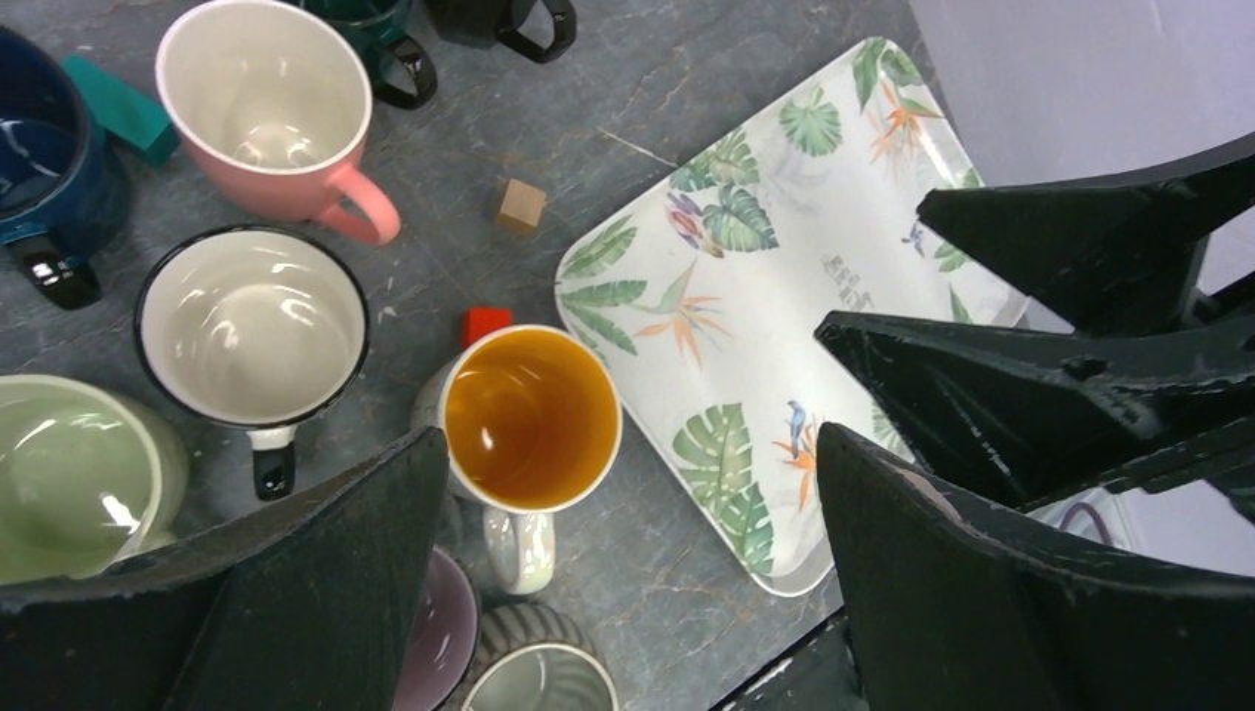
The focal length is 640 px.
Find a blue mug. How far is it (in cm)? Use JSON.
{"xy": [49, 214], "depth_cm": 25.8}
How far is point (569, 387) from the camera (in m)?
0.34
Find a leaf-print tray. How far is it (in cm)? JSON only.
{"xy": [773, 237], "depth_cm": 51.4}
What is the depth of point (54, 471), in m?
0.31
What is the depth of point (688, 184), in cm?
48.8
